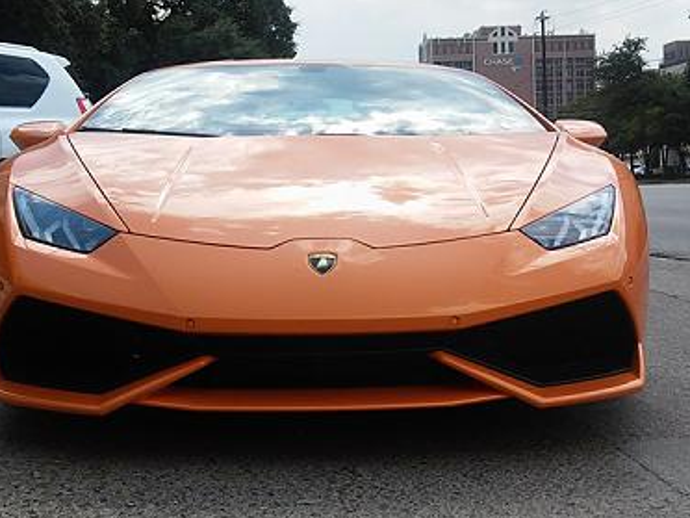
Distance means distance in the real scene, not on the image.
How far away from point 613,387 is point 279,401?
94cm

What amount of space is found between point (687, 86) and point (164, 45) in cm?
3090

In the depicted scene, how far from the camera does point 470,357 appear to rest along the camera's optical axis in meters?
2.83

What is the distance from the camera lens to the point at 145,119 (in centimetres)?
398

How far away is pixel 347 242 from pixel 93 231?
0.73 meters

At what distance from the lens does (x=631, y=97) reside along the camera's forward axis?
61120 mm

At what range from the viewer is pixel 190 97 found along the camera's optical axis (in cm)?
422

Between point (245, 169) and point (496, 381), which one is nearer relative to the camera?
point (496, 381)

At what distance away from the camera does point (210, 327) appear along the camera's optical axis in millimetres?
2734

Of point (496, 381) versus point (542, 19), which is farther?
point (542, 19)

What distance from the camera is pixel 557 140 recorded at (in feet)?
12.5

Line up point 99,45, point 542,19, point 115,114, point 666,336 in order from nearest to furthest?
1. point 115,114
2. point 666,336
3. point 99,45
4. point 542,19

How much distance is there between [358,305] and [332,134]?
122 centimetres

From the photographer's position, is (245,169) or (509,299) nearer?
(509,299)

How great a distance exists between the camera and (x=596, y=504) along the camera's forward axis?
258cm

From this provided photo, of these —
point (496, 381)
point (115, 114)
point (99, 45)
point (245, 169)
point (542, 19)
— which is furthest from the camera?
point (542, 19)

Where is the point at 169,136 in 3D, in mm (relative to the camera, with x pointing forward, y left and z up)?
(3766, 629, 439)

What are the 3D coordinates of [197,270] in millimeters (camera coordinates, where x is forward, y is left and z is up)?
(2829, 398, -30)

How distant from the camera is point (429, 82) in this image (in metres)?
4.49

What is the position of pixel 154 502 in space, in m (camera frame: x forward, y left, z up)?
(2.60, 0.47, -0.61)

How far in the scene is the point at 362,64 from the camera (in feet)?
15.3

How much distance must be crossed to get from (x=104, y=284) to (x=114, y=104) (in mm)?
1558

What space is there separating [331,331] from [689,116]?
60.7m
